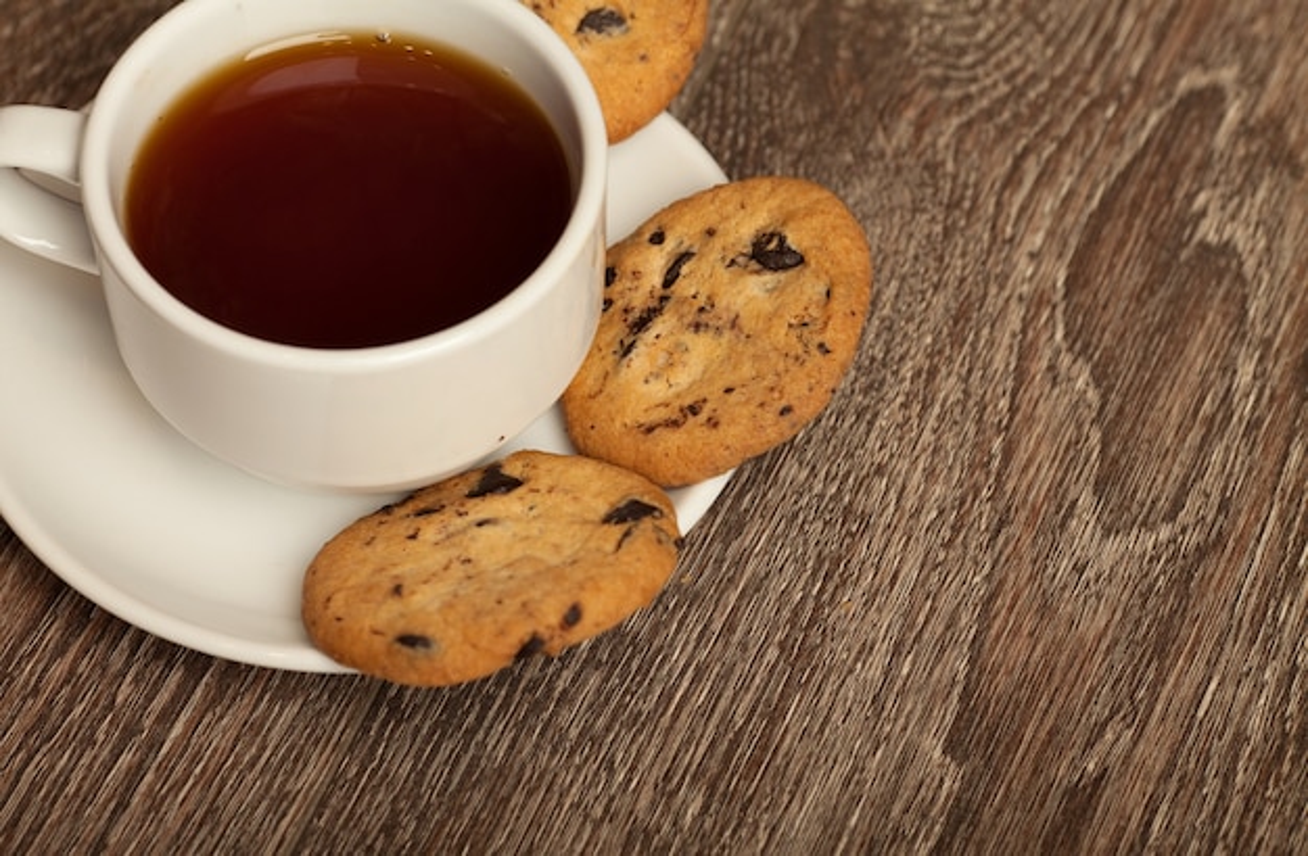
the dark tea camera depth	397 mm
the chocolate chip cookie at [492, 568] depth	379 mm
depth reading for the point at [579, 506]	387 mm
range the dark tea at [347, 193] to the chocolate chip cookie at [492, 568]	69 mm
the point at [74, 658] camera range	409 mm
lens-to-point at [983, 502] distance	433 mm
